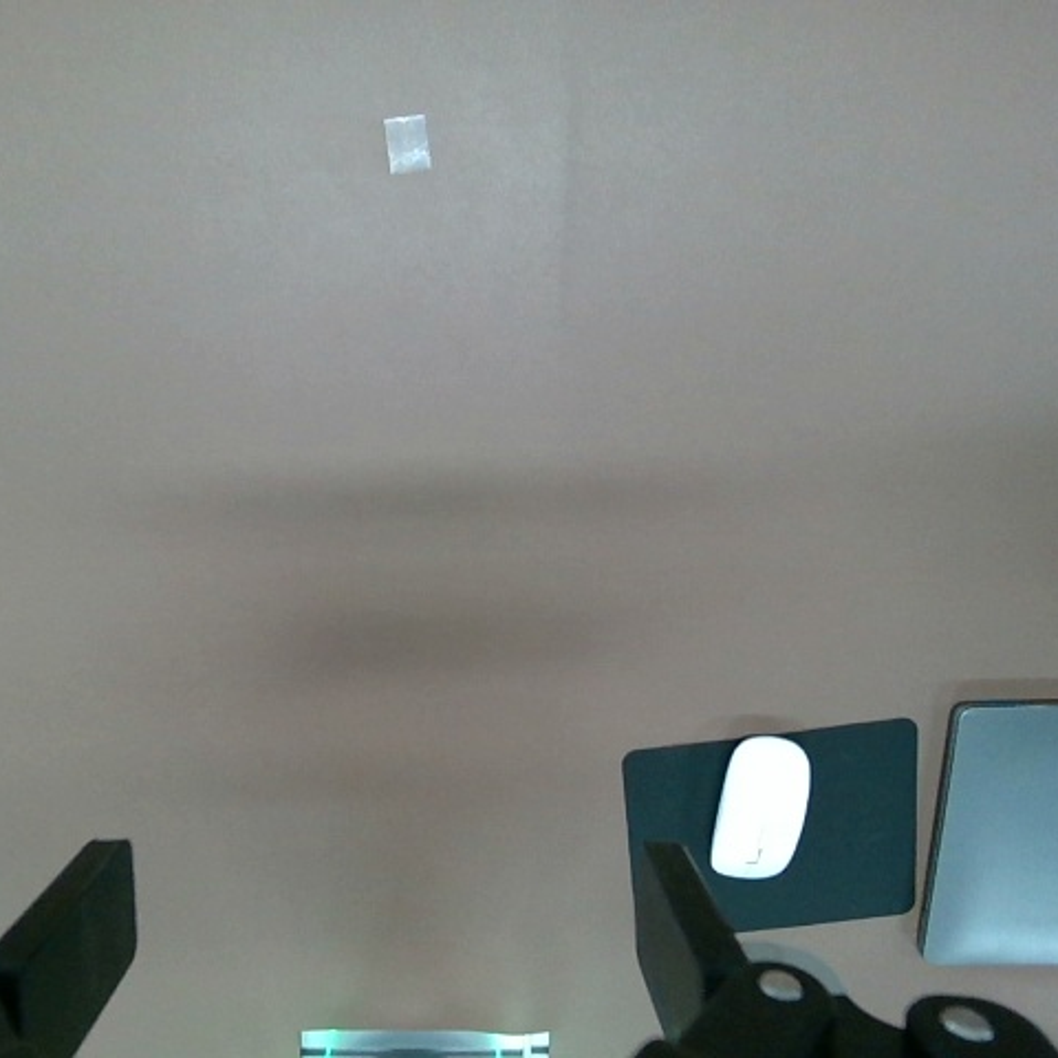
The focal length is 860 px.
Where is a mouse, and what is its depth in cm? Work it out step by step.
Pixel: (761, 807)
Edges: (719, 800), (806, 816)
Size in the image = √((806 - 719)² + (816 - 800)²) = 88 px
Actual size ≈ 6.2 cm
Depth = focal length · actual size / size in the image = 860 · 6.2 / 88 = 60.6 cm
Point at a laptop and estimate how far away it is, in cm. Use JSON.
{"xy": [1041, 825], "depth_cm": 60.8}
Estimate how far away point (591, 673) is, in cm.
58.4
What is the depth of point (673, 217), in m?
0.504
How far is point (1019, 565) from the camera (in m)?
0.560
